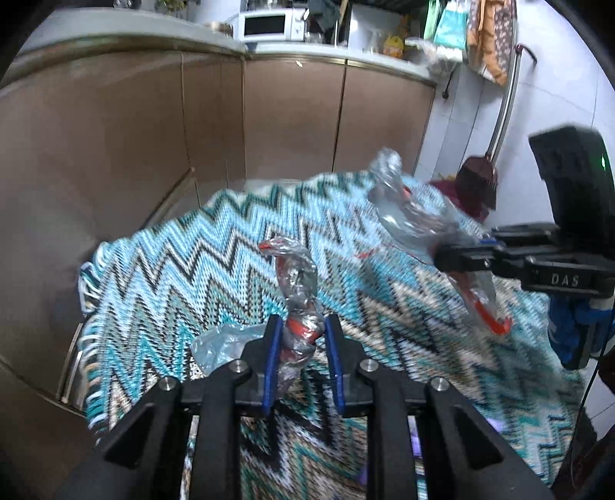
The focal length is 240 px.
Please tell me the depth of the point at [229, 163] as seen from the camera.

85.0 centimetres

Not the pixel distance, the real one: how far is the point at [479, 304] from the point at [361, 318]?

10.6 centimetres

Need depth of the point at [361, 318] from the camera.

20.6 centimetres

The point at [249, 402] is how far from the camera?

6.5 centimetres

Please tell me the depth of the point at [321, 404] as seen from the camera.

14.9 centimetres

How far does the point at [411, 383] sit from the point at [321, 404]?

10.2 centimetres

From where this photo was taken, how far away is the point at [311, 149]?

106.9 centimetres

